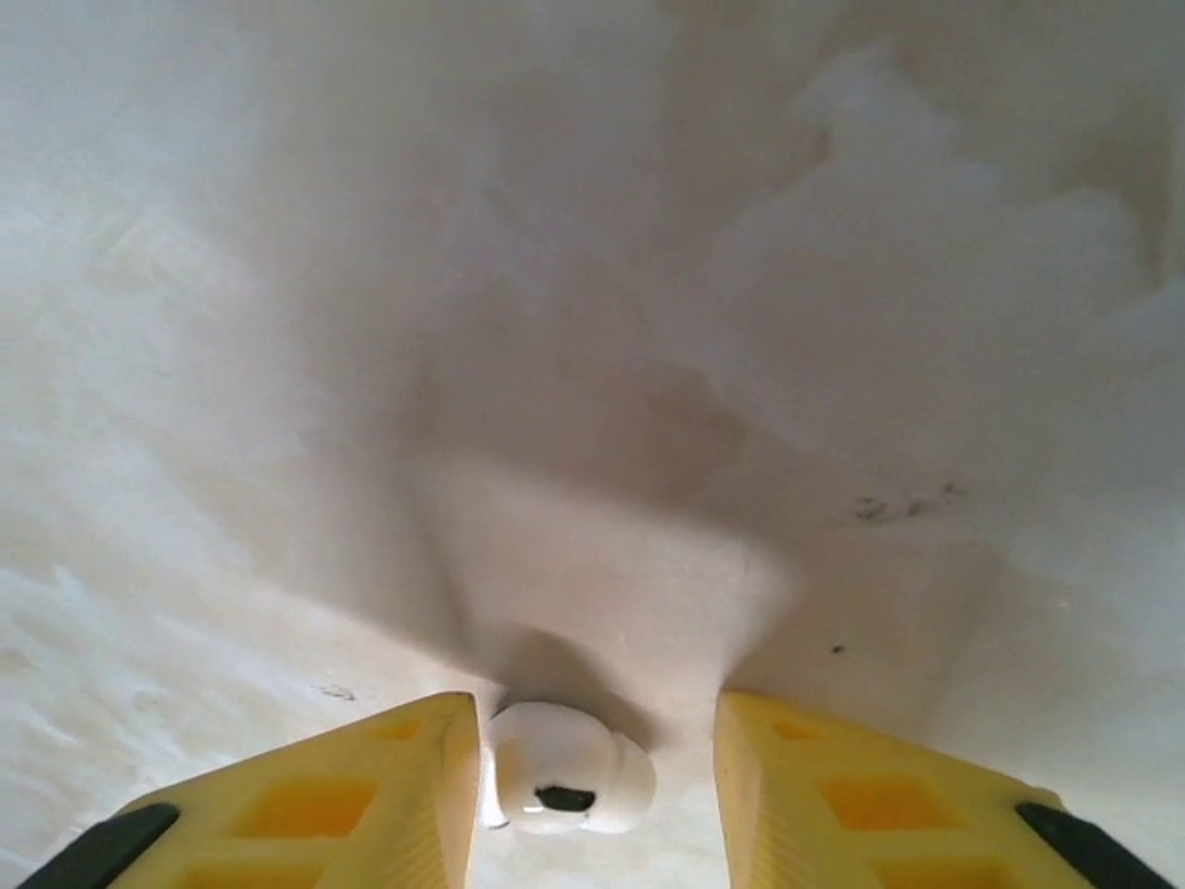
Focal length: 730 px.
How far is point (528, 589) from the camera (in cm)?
8.8
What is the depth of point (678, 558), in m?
0.080
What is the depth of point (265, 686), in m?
0.113
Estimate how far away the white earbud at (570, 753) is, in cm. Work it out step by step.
Real size ≈ 1.6 cm
Opposite edges: (570, 708), (570, 828)
Apparent size = 828 - 708 = 120 px
Depth = focal length × real size / apparent size = 730 × 1.6 / 120 = 9.7 cm
